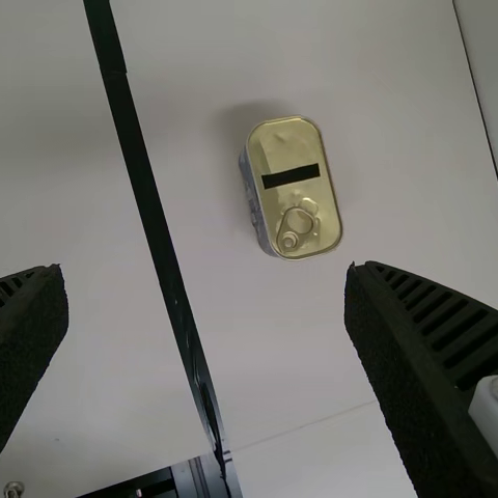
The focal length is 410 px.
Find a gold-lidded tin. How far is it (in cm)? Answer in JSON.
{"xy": [296, 192], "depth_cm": 29.2}
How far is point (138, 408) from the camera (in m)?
0.312
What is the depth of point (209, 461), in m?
0.320
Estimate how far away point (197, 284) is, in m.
0.323
